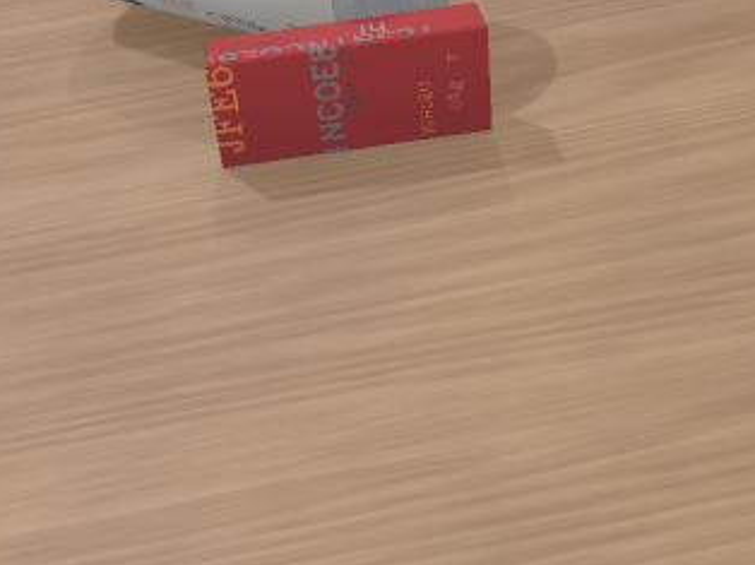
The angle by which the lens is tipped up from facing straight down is 53 deg.
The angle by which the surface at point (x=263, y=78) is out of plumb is 0 deg.
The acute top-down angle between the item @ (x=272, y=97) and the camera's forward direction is 86 deg.
